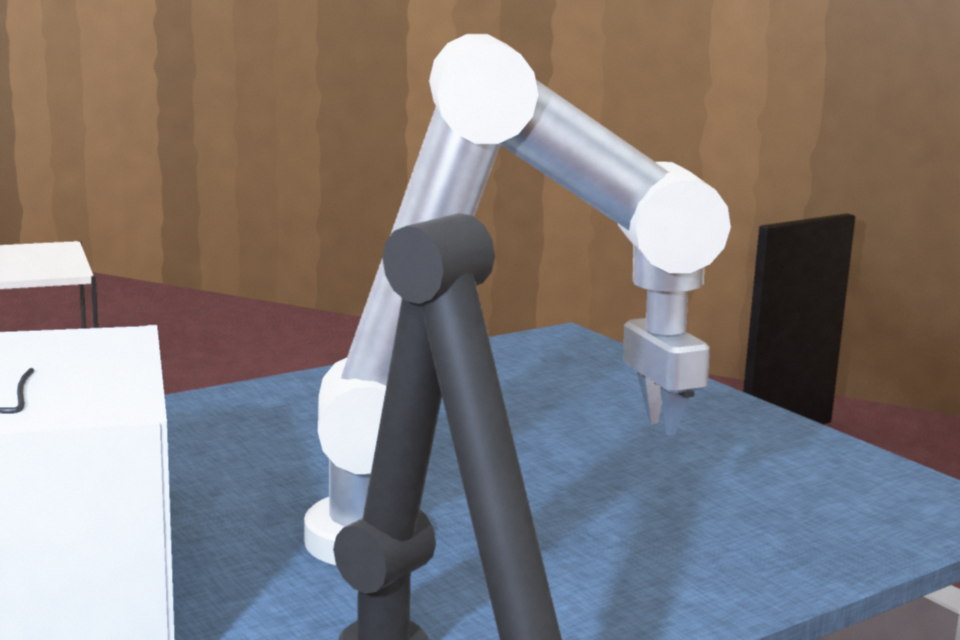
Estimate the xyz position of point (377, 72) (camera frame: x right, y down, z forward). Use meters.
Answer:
(-0.347, -0.838, 4.504)

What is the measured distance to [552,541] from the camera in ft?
4.742

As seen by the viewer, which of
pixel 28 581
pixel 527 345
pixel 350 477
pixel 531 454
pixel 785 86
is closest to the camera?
pixel 28 581

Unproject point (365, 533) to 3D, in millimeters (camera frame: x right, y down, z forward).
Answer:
(-96, 179, 1114)

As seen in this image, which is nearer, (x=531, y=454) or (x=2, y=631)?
(x=2, y=631)

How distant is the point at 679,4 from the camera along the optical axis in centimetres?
403.1

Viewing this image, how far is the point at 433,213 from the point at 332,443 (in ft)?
0.828

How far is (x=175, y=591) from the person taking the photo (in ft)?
4.299

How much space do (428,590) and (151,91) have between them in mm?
3915

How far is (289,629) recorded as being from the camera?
124.8 cm

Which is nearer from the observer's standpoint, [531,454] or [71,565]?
[71,565]

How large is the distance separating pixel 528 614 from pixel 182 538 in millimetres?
555

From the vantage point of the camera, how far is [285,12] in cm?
459.0

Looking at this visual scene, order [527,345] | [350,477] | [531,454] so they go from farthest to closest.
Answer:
[527,345]
[531,454]
[350,477]

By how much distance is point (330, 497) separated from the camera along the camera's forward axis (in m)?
1.396

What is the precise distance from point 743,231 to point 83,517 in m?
3.283

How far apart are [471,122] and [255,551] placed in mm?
508

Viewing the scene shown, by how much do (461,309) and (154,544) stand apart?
0.331 m

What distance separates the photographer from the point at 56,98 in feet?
16.693

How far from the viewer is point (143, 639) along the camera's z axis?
1.123 meters

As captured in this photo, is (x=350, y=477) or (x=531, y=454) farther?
(x=531, y=454)

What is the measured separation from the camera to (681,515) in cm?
152.1

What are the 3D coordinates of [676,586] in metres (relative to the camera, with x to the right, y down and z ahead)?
(0.200, 0.272, 1.356)
